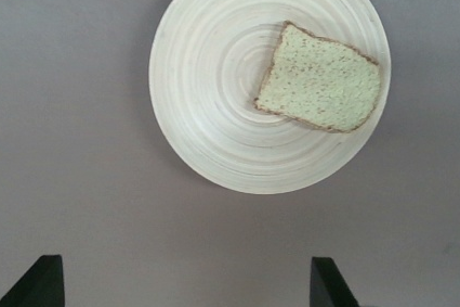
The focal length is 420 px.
- the bread at [318, 81] measured width: 14.1 centimeters
- dist the bread at [318, 81] to the plate at [210, 75]: 13.8 centimeters
- sensor-to-plate at [210, 75] distance: 54.4 centimeters
- the bread at [318, 81] distance from viewpoint: 52.9 centimeters
